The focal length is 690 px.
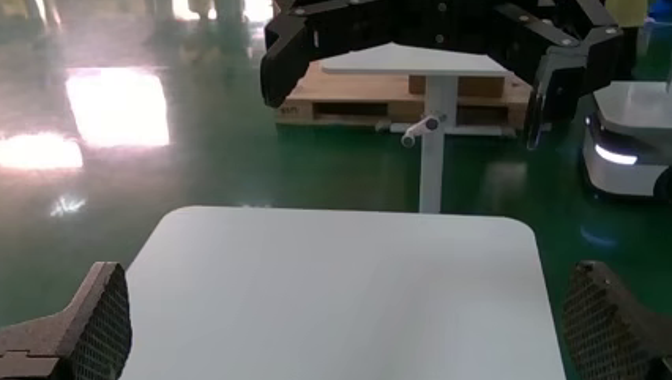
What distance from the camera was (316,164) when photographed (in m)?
3.145

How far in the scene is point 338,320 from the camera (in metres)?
0.872

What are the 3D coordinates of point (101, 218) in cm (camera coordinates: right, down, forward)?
(-93.5, 11.3, 267.7)

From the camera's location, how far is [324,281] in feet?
3.083

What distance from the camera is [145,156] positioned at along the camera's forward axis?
3.118 metres

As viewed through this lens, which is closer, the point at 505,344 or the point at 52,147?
the point at 505,344

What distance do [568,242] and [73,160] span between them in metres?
2.120

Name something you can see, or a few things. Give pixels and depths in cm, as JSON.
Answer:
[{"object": "table", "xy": [347, 379], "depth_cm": 78.4}]

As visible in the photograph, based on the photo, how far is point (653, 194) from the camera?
2.598 metres

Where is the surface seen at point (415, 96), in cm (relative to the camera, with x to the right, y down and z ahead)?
(35.7, -42.2, 322.2)

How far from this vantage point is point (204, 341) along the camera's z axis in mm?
814

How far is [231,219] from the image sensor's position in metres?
1.054

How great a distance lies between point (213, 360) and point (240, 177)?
7.409ft

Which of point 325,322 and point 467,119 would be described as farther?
point 467,119

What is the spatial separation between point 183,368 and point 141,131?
8.969ft

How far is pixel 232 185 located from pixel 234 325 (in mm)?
2131

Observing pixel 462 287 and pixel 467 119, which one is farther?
pixel 467 119

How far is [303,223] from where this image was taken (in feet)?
3.505
